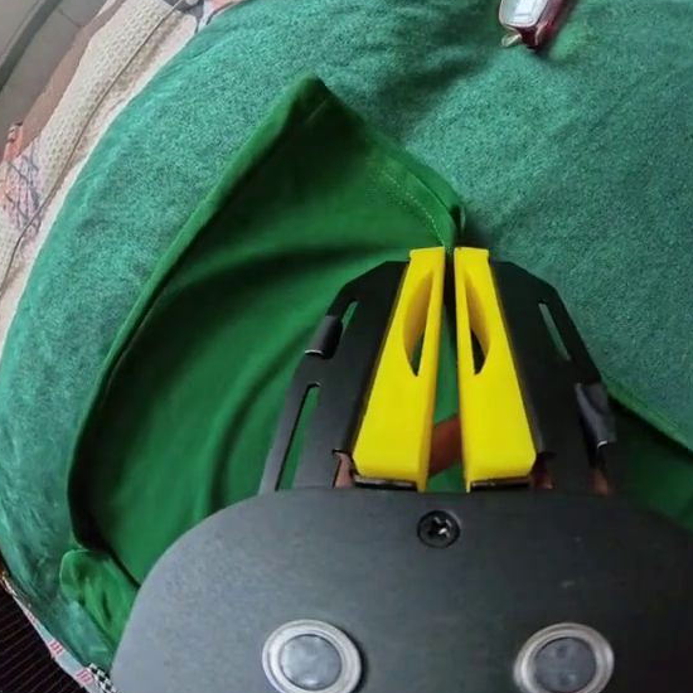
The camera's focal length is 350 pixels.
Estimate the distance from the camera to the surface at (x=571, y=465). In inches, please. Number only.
2.4
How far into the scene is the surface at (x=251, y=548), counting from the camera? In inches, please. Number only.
2.3
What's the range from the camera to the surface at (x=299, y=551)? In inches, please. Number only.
2.2
